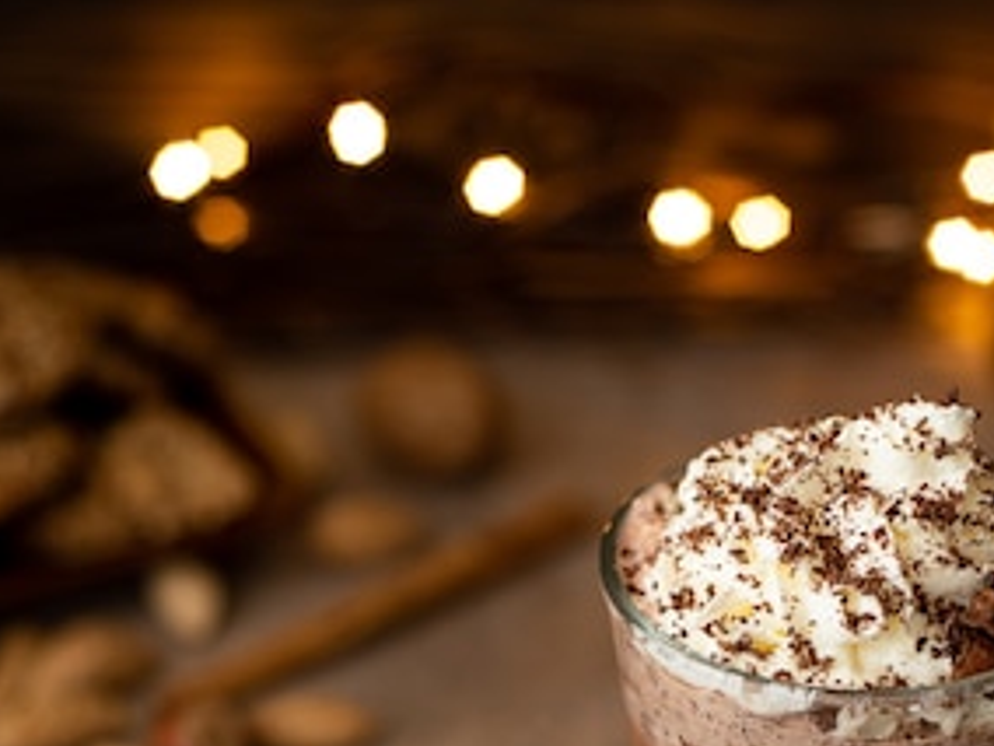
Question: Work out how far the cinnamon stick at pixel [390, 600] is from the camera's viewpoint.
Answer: about 79.9 cm

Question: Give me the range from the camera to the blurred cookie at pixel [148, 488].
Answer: about 79.0 cm

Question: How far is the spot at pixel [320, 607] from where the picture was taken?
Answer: about 81.0 cm

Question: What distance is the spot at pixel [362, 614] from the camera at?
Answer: about 79.5 cm

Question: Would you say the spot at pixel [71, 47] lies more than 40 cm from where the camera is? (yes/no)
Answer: yes

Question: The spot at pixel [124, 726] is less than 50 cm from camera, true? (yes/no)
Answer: no

